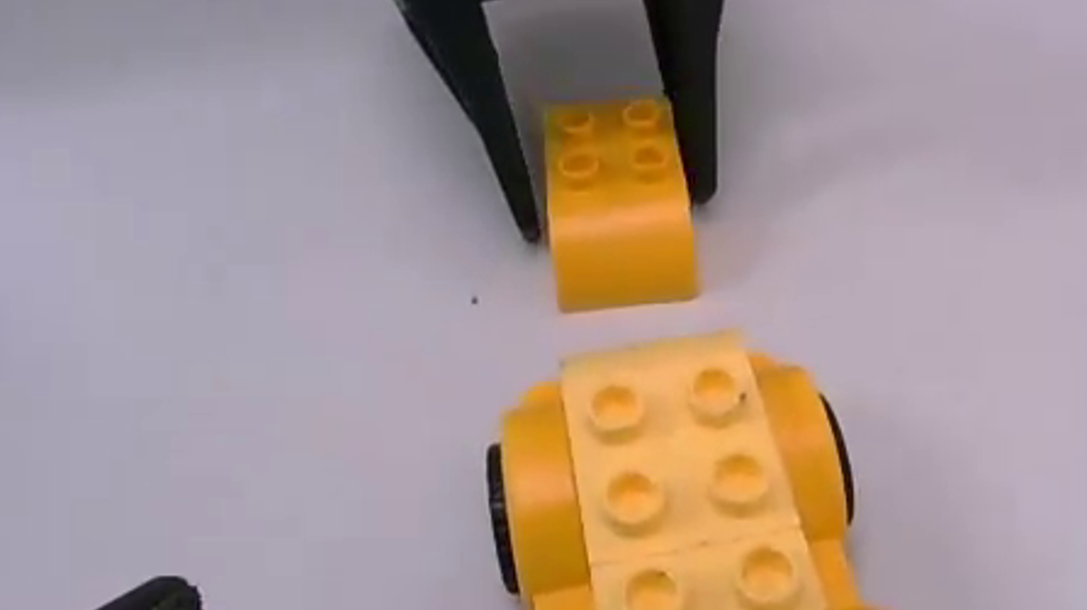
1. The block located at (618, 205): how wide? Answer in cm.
Approx. 3.1 cm.
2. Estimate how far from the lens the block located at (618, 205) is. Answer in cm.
Approx. 21.1 cm.
